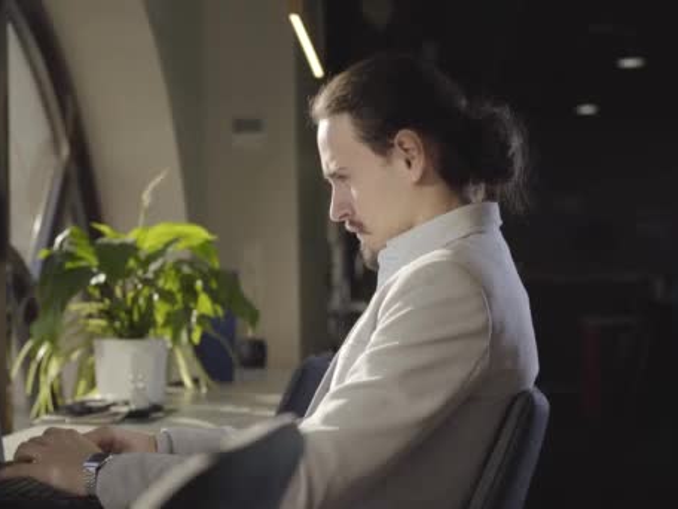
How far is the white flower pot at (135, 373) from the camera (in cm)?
241.2
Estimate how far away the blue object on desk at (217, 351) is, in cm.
311.7
